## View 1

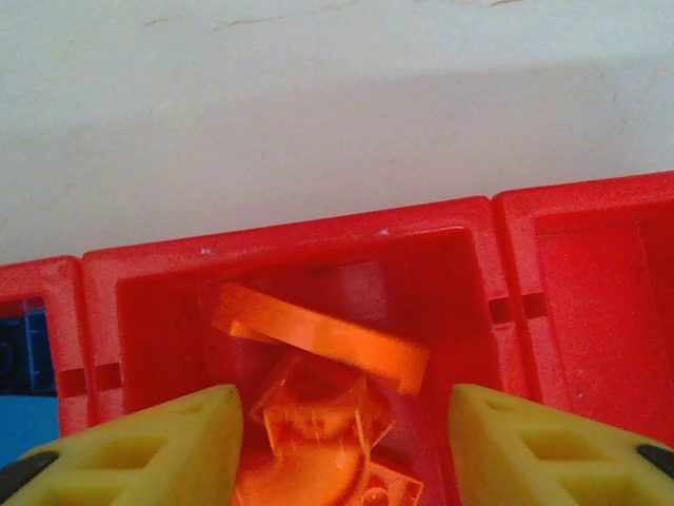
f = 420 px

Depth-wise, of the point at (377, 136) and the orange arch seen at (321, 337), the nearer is the orange arch seen at (321, 337).
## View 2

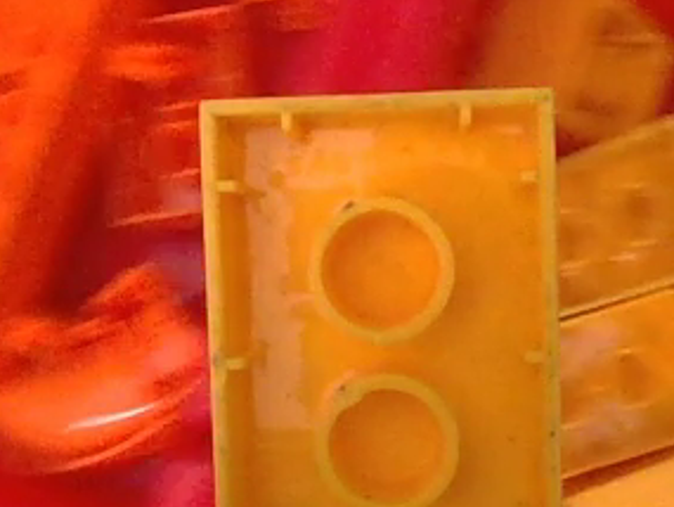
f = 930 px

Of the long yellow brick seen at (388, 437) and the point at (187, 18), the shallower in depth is the long yellow brick seen at (388, 437).
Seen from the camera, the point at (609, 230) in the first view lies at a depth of 20.2 centimeters.
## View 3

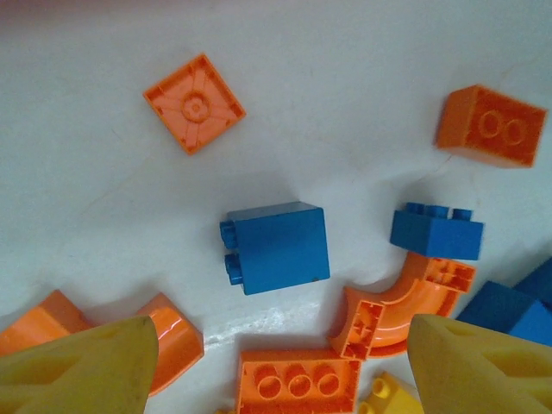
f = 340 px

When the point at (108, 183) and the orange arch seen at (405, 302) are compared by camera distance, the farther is the orange arch seen at (405, 302).
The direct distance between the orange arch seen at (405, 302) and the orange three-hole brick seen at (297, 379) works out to 7.0 centimeters.
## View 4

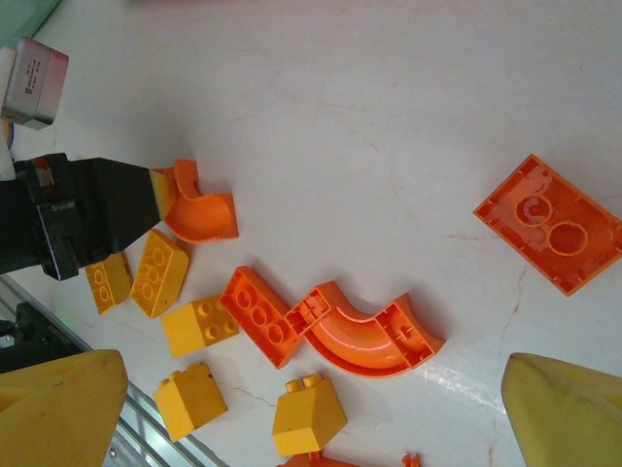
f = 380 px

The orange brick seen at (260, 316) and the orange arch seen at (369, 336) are 8.0 centimeters apart.
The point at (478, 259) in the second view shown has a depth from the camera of 8.3 centimeters.
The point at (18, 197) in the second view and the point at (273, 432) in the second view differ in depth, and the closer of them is the point at (273, 432) in the second view.
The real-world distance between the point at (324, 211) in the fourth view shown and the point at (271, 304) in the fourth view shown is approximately 6.5 centimeters.
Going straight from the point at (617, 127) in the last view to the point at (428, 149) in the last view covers 7.5 centimeters.
